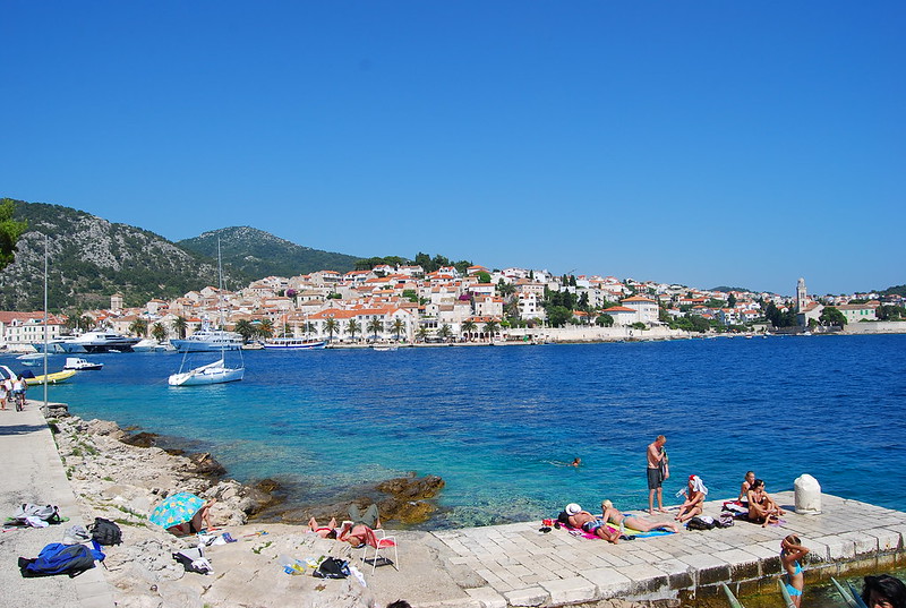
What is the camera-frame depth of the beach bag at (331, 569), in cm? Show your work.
Edges: (313, 572), (350, 573)
Actual size across the view ≈ 39.8 cm
Size in pixels = √((350 − 313)² + (573 − 572)²) = 37 px
Focal length ≈ 640 px
Distance = focal length × actual size ÷ size in pixels = 640 × 39.8 ÷ 37 = 688.4 cm
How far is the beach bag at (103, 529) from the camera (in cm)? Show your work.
Edges: (89, 531), (122, 531)
Actual size across the view ≈ 35.3 cm
Size in pixels = 122 − 89 = 33 px
Distance = focal length × actual size ÷ size in pixels = 640 × 35.3 ÷ 33 = 684.6 cm
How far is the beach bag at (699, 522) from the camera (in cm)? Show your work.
Edges: (685, 523), (715, 523)
Actual size across the view ≈ 41.3 cm
Size in pixels = 715 − 685 = 30 px
Distance = focal length × actual size ÷ size in pixels = 640 × 41.3 ÷ 30 = 881.1 cm
